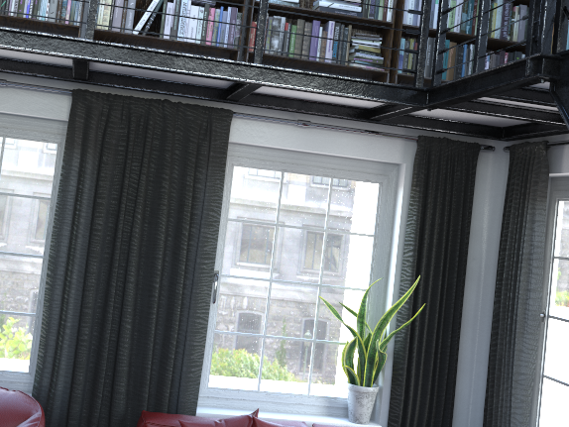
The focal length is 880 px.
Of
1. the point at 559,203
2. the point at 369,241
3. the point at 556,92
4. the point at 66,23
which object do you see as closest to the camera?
the point at 556,92

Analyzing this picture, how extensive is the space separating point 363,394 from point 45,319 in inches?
76.1

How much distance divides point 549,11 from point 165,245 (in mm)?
2561

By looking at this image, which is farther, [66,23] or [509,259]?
[509,259]

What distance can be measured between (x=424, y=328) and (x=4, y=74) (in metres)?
2.90

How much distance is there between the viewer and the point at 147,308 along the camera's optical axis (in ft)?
16.5

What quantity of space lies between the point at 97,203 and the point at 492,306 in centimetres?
254

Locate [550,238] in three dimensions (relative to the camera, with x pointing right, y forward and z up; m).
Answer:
(1.56, 5.26, -0.14)

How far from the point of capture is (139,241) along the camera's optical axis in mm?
5023

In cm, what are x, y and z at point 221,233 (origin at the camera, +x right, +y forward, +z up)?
(-38, 536, -12)

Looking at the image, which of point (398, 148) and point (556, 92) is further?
point (398, 148)

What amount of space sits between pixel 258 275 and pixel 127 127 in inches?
48.3

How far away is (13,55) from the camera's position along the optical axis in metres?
4.76

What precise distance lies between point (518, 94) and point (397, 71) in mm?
1211

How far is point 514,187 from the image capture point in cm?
524

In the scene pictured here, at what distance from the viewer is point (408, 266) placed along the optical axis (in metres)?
5.41

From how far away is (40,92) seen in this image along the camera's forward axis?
498 cm

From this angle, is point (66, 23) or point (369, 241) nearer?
point (66, 23)

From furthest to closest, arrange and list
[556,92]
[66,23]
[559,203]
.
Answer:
1. [559,203]
2. [66,23]
3. [556,92]

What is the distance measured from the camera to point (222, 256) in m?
5.37

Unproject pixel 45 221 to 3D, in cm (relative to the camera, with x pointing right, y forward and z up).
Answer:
(-141, 514, -5)

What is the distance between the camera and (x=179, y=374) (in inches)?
201

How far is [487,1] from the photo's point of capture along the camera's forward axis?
157 inches
